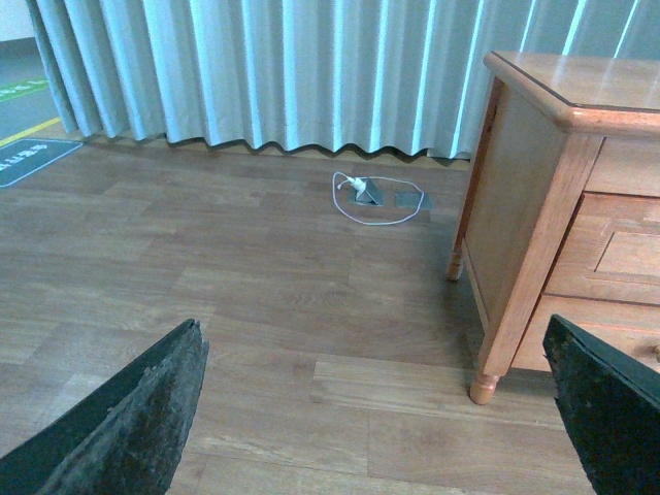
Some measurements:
- Can you estimate how far the curtain at x=289, y=62 is from the point at x=72, y=362?
A: 1.18 metres
B: 2.22 metres
C: 4.17 metres
- A
- Looking at this photo, is the point at x=222, y=46 or the point at x=587, y=323 farther from where the picture was taken?
A: the point at x=222, y=46
B: the point at x=587, y=323
- A
- From the camera's point of view, which is nearer: the point at x=432, y=474 or the curtain at x=289, y=62?
A: the point at x=432, y=474
B: the curtain at x=289, y=62
- A
- Find the distance between the point at x=222, y=46 and the point at x=391, y=43.
A: 1.47 metres
B: 0.95 metres
C: 2.28 metres
D: 0.61 metres
- D
